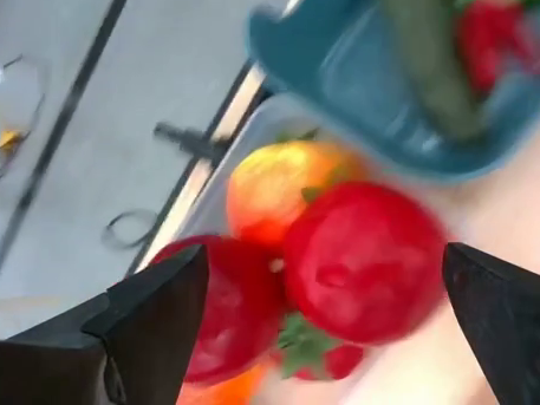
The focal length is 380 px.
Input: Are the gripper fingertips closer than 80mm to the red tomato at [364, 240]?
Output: yep
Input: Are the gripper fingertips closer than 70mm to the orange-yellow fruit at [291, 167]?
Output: nope
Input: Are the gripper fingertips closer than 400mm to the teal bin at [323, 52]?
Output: yep
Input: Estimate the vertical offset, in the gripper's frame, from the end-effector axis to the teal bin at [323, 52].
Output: 59mm up
